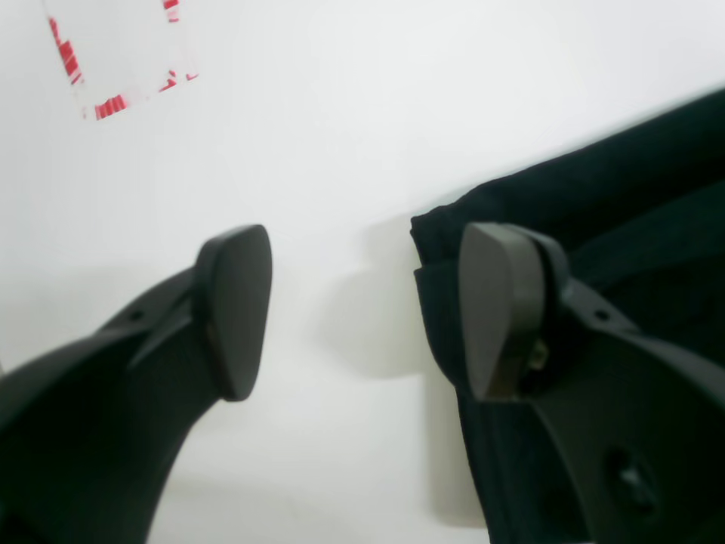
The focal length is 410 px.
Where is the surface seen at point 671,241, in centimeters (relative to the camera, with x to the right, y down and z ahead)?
(13.1, -1.3, 16.9)

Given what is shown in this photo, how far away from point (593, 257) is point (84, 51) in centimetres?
29.5

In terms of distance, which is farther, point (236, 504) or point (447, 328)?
point (236, 504)

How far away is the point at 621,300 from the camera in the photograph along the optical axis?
0.588 feet

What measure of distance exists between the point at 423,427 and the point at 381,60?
7.17 inches

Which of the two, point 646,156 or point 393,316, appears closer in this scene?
point 646,156

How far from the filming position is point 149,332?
0.075 m

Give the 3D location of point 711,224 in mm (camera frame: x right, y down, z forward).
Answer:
(145, -20, 164)

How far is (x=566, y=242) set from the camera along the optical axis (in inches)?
7.15

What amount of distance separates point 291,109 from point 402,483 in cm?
20.5

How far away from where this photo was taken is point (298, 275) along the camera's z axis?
222mm

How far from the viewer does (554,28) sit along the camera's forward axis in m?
0.169

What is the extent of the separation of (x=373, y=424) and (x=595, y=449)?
0.528 ft

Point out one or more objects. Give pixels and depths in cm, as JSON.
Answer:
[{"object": "T-shirt", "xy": [678, 249], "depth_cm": 16.9}]

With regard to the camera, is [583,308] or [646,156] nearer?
[583,308]

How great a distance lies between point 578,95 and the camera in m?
0.170

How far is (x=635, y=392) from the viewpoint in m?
0.064

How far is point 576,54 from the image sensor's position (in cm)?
16.8
